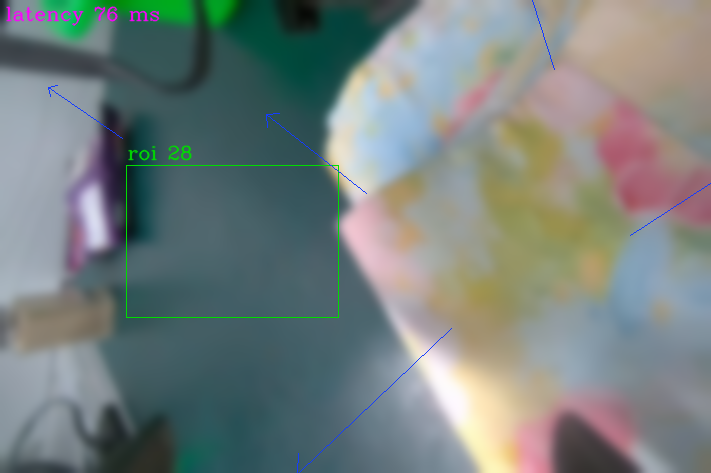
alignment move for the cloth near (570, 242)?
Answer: right 2.8 inches and up 1.1 inches
